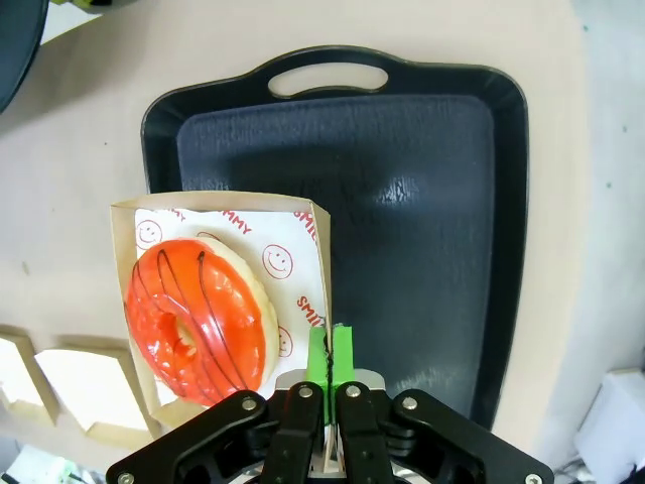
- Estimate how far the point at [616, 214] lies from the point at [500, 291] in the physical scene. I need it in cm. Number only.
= 123.2
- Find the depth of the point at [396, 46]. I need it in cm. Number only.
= 24.1
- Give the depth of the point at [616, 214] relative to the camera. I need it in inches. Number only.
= 41.3
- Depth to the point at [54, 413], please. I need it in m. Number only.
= 0.390
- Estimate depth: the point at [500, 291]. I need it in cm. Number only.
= 27.9
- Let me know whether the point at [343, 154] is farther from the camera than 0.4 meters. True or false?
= False
